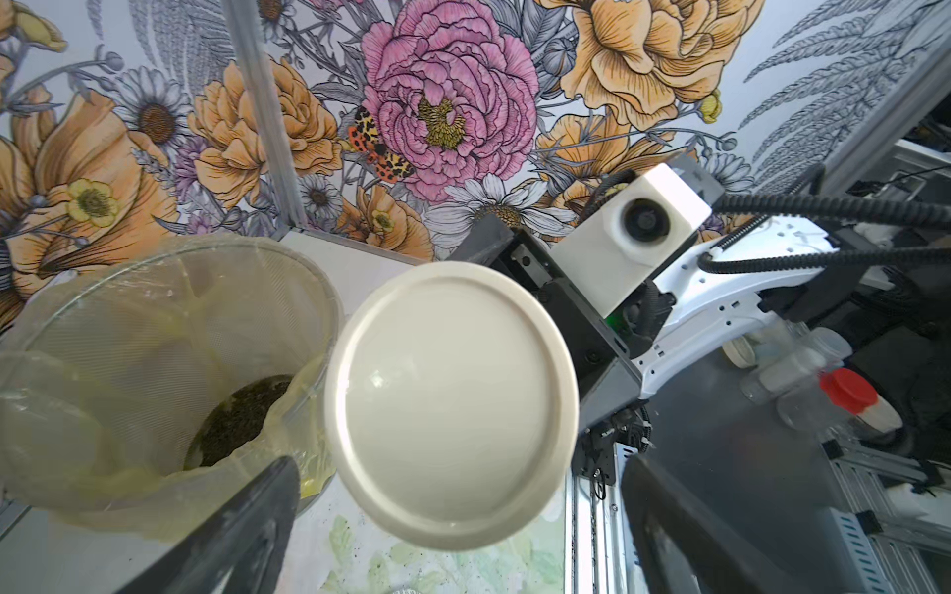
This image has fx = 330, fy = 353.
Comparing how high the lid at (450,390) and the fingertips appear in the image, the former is higher.
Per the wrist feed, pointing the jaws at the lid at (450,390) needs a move up.
